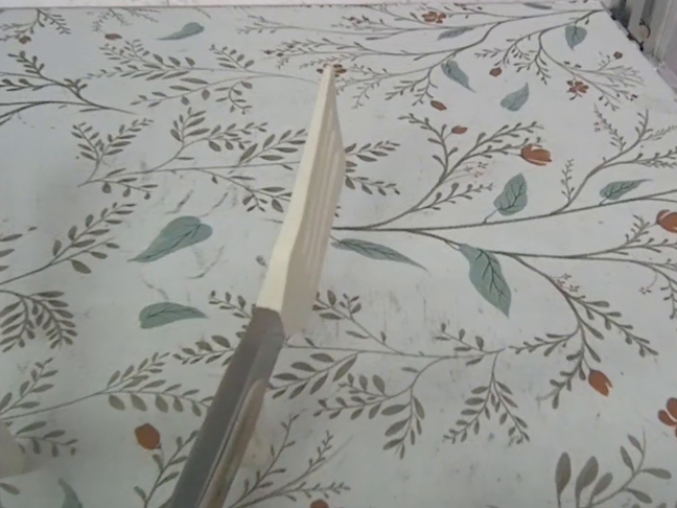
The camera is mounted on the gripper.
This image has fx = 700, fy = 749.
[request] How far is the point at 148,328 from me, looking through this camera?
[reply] 27.6 cm
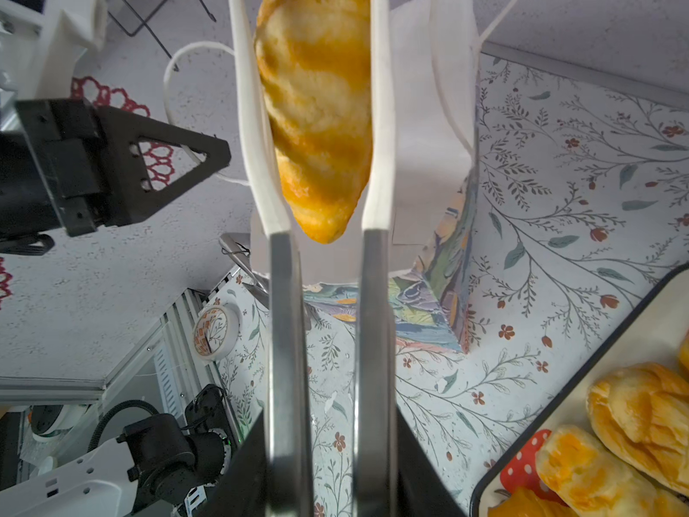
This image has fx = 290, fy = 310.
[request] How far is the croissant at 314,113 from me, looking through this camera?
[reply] 10.5 cm
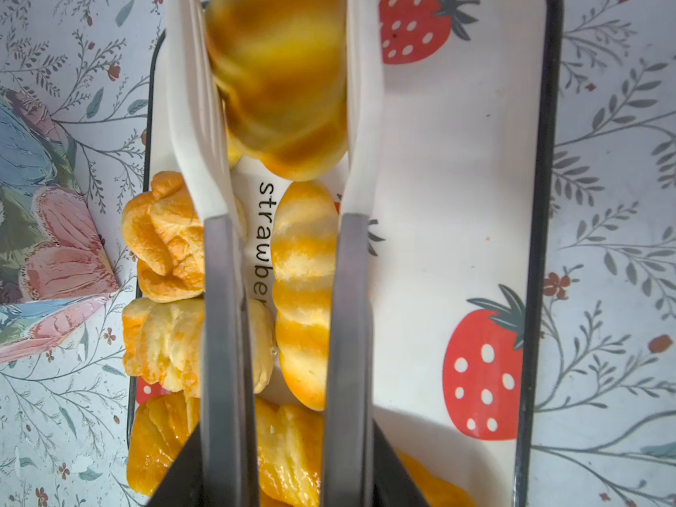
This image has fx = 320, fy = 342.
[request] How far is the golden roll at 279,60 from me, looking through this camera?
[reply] 8.8 cm
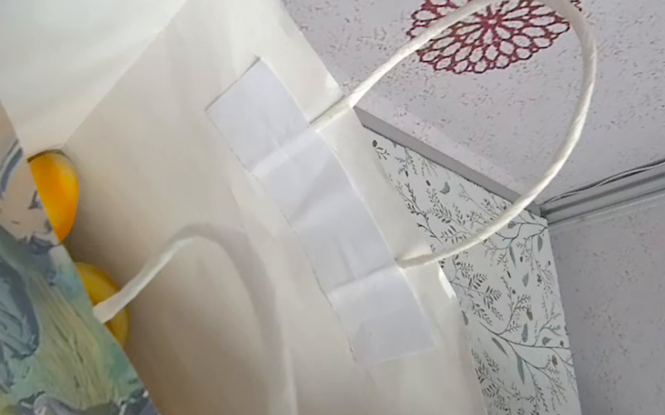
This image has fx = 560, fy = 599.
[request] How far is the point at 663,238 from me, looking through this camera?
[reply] 92.4 cm
